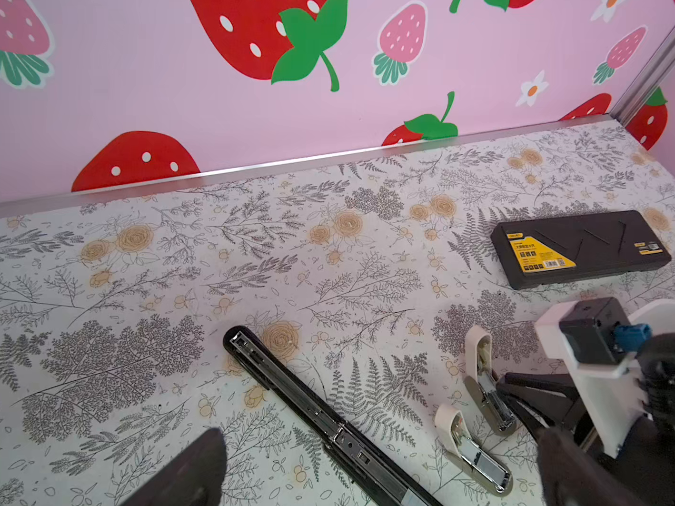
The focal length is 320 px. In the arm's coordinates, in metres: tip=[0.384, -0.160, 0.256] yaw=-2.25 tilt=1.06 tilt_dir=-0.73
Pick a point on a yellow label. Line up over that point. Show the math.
Yellow label: at (538, 259)
Spot straight below the gripper: (354, 479)
Error right in the image: about 0.231 m
Error up in the image: about 0.228 m
Image right, in the arm's axes = (cos(yaw), sin(yaw)) = (cos(-2.25), sin(-2.25)) = (-0.628, -0.778)
Image up, in the arm's axes = (-sin(yaw), cos(yaw)) = (0.778, -0.628)
Move = error right * image right + error up * image up = 0.231 * (-0.628, -0.778) + 0.228 * (0.778, -0.628) = (0.032, -0.323) m
Target = tip + move = (0.384, -0.160) + (0.032, -0.323) = (0.416, -0.483) m
Distance to move = sqrt(0.032^2 + (-0.323)^2) = 0.325 m
Already lined up (within 0.02 m)? 0.325 >= 0.02, so no
